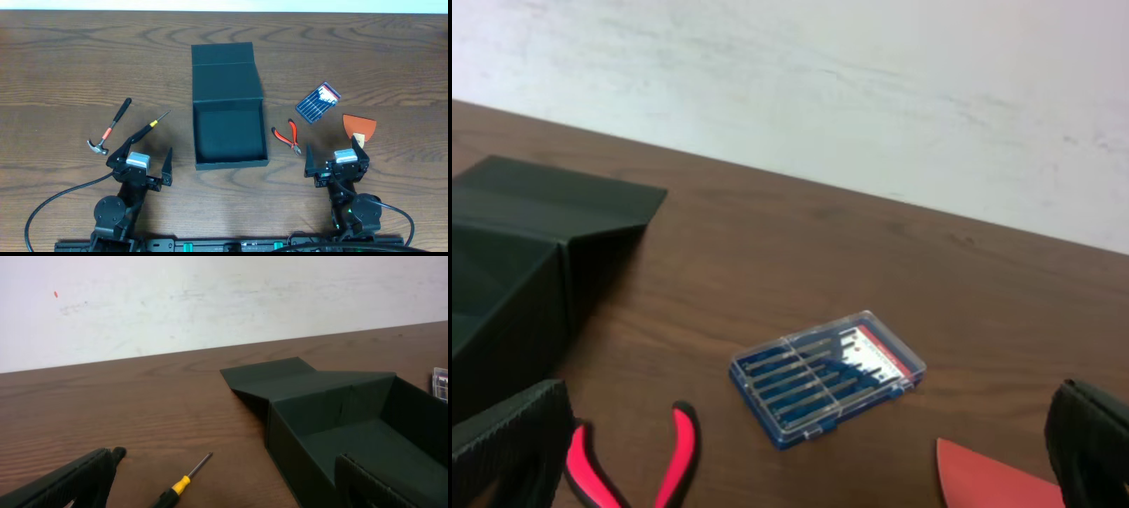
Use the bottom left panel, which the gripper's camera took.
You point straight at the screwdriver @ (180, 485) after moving 5.1 centimetres to the left and 15.2 centimetres down.
